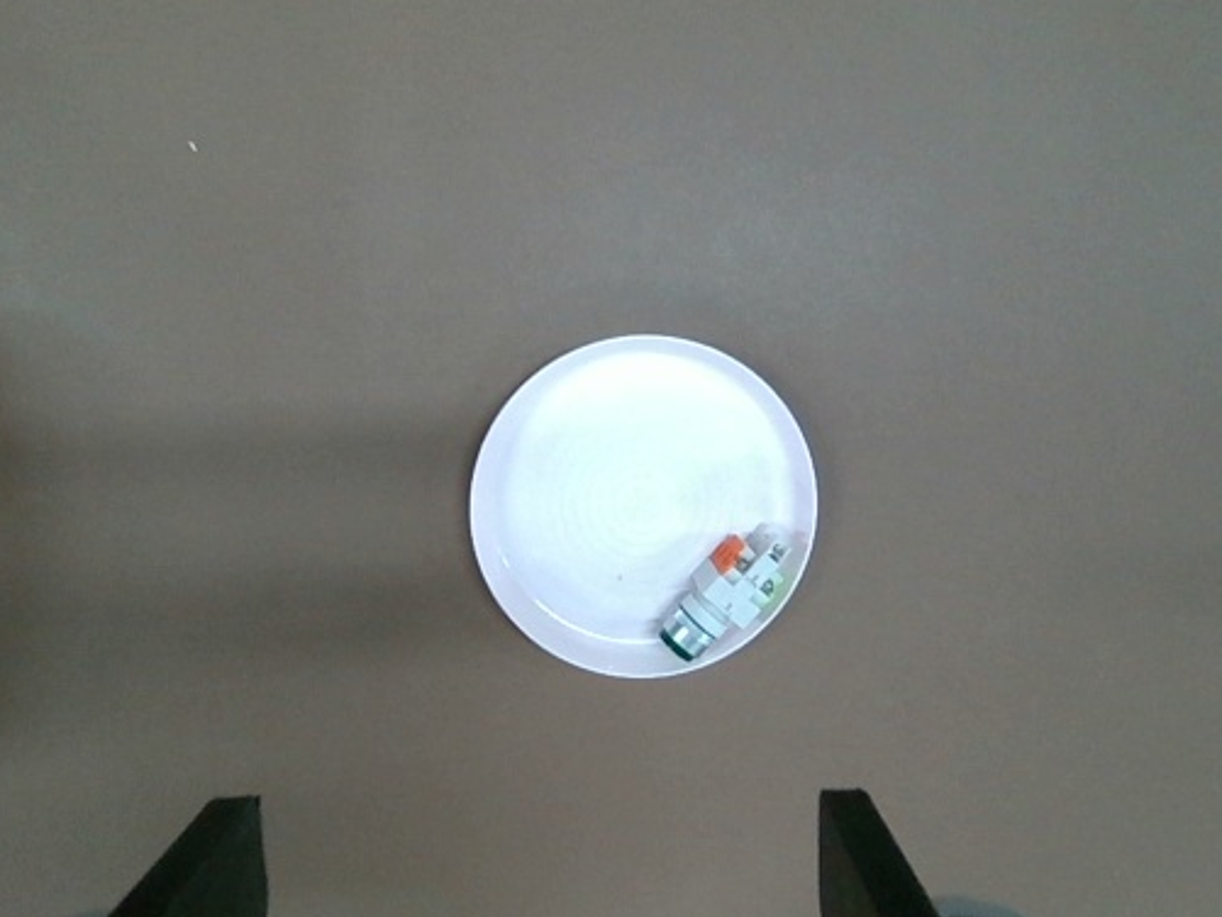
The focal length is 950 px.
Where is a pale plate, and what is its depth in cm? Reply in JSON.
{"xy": [642, 449], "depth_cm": 50.9}
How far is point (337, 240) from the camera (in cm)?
48.9
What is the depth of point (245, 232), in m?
0.486
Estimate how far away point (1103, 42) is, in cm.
49.4
